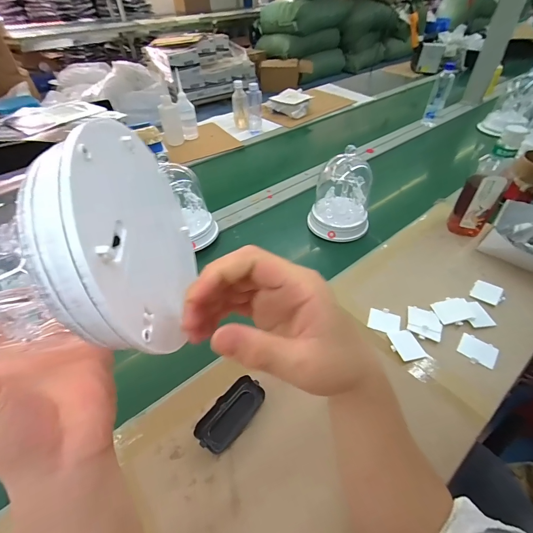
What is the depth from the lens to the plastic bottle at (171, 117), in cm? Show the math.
Edges: (165, 94), (175, 146)
Physical size across the line of sight ≈ 19.8 cm
Apparent size = √((175 − 165)² + (146 − 94)²) = 53 px
Focal length ≈ 290 px
Depth = focal length × physical size ÷ apparent size = 290 × 19.8 ÷ 53 = 108.3 cm
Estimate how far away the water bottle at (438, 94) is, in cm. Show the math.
Edges: (452, 61), (426, 125)
Physical size across the line of sight ≈ 27.0 cm
Apparent size = √((452 − 426)² + (125 − 61)²) = 69 px
Depth = focal length × physical size ÷ apparent size = 290 × 27.0 ÷ 69 = 113.5 cm
